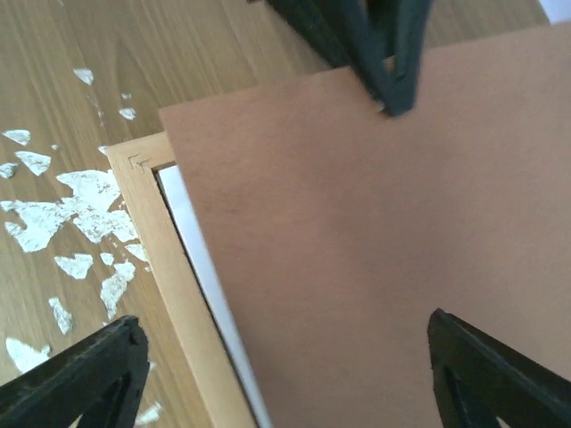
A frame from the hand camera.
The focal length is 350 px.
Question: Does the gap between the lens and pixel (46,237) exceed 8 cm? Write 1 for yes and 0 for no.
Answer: 1

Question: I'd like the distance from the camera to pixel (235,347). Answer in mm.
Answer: Approximately 183 mm.

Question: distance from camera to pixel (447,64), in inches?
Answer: Approximately 7.2 in.

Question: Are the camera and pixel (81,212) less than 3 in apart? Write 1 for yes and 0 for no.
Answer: 0

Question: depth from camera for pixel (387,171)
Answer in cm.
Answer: Approximately 16.4 cm.

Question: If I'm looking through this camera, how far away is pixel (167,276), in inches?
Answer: Approximately 7.0 in.

